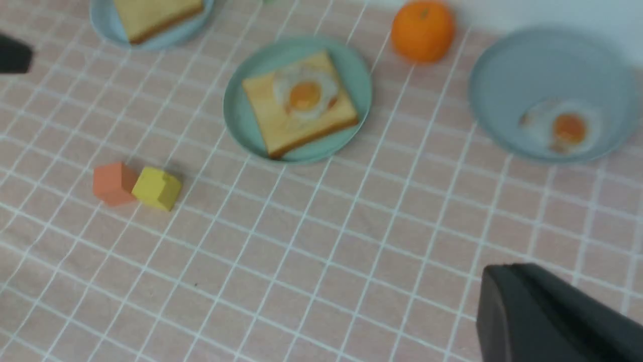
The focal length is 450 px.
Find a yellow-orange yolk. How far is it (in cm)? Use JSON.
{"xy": [304, 97], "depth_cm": 55.6}
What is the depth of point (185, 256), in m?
0.52
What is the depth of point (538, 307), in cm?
9.2
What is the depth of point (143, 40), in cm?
64.7
